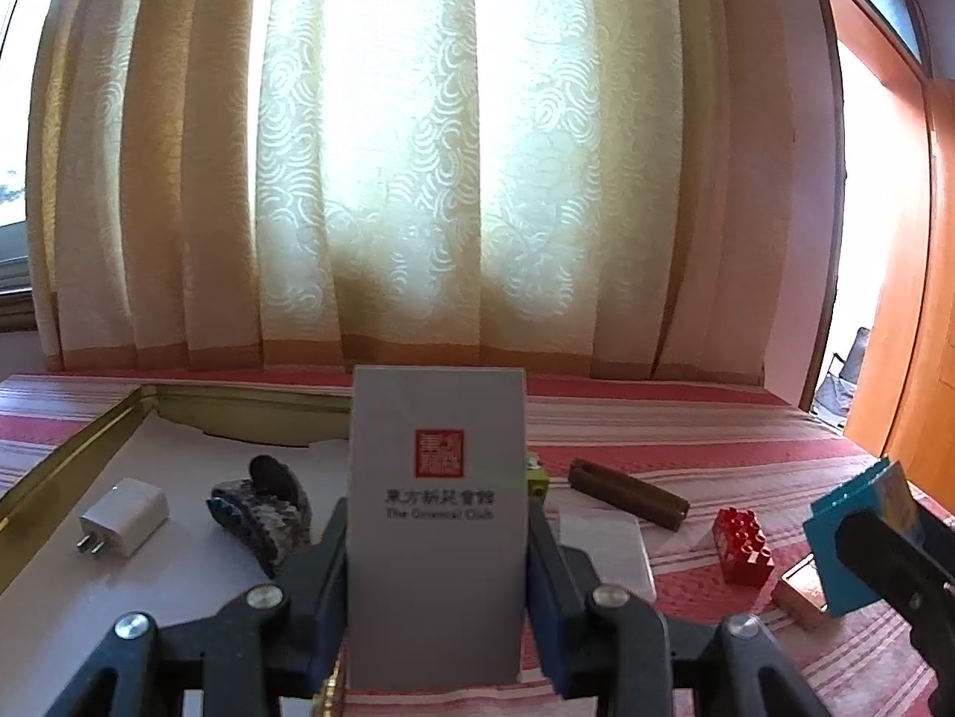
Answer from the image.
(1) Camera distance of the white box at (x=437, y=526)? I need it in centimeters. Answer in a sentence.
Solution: From where the picture was taken, the white box at (x=437, y=526) is about 9.5 cm away.
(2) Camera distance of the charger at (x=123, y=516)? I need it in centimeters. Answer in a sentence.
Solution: From where the picture was taken, the charger at (x=123, y=516) is about 20.2 cm away.
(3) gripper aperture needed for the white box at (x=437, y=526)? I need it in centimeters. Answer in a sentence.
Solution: For the white box at (x=437, y=526), the width is 3.9 cm.
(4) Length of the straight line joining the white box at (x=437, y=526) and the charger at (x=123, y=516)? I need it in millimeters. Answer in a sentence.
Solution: A string stretched from the white box at (x=437, y=526) to the charger at (x=123, y=516) would measure 208 mm.
